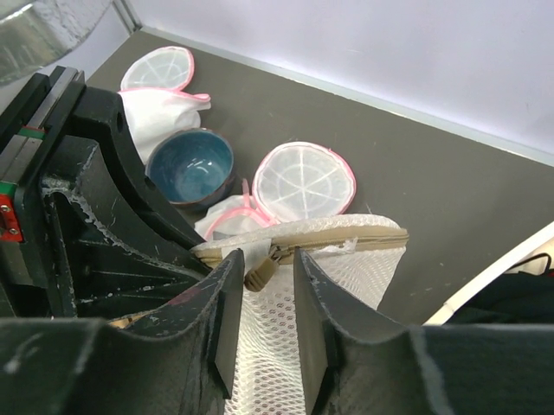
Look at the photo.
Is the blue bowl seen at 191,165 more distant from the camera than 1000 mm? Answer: No.
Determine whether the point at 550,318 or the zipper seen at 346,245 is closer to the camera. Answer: Should be the zipper seen at 346,245.
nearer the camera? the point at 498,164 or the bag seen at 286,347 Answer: Should be the bag seen at 286,347.
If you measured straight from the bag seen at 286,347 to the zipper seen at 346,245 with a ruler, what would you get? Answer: It comes to 69 mm.
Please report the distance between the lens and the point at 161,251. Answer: The point at 161,251 sits about 145 mm away.
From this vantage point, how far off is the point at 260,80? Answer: I'd say 671 mm.
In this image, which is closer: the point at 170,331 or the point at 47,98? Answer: That's the point at 170,331.
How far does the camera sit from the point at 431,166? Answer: Somewhere near 545 mm.
